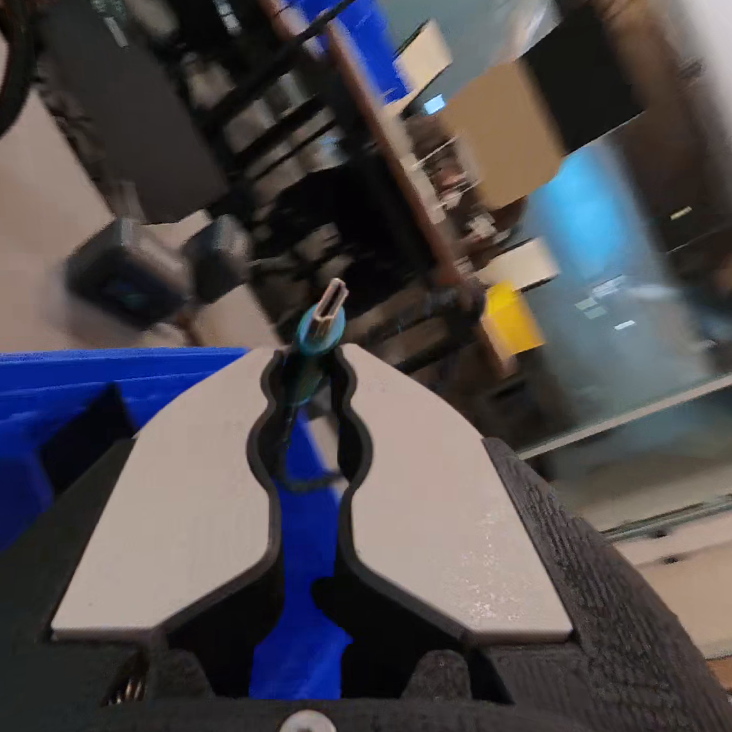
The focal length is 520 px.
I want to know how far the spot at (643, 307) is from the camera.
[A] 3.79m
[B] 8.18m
[A] 3.79m

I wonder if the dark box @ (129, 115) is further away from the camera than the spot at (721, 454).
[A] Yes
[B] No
[B] No

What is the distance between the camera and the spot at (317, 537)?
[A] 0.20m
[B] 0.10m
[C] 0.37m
[C] 0.37m

